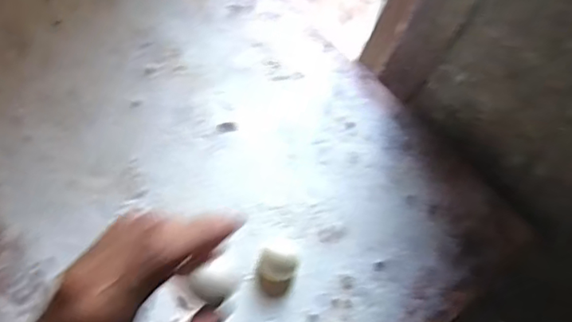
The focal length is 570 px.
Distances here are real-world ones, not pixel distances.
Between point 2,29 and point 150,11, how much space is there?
0.484ft

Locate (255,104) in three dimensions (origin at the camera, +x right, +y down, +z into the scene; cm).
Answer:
(-3.3, -5.3, 54.4)

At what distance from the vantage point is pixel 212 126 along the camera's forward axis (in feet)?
1.736

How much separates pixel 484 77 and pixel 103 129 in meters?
0.337

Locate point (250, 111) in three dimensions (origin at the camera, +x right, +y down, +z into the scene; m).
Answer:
(-0.037, -0.046, 0.540)

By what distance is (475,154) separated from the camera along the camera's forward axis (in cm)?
57.9

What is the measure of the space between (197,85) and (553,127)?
30.5 centimetres

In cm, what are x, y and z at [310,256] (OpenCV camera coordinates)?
(1.7, 8.1, 48.9)

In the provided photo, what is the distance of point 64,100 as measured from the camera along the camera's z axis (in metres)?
0.514

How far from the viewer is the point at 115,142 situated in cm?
50.5

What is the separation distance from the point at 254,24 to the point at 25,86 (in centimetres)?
23.3

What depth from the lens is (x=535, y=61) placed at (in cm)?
48.1

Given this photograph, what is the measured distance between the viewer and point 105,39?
1.799 ft

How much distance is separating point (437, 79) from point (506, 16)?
100mm

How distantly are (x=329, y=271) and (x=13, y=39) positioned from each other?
1.225ft

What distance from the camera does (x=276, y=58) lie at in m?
0.572

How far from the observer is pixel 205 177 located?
503 millimetres

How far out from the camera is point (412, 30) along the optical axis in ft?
1.814
